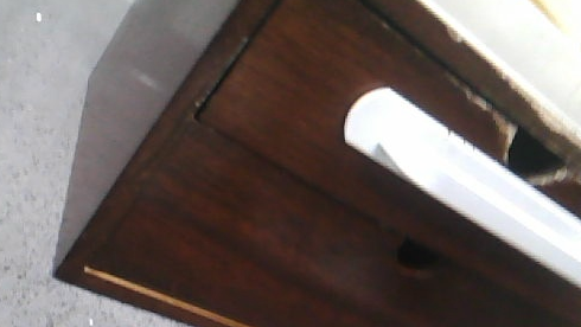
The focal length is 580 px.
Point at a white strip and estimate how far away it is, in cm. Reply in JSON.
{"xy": [481, 188], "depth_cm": 29.2}
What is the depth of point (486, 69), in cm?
26.9
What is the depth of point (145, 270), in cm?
32.1
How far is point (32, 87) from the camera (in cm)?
42.9
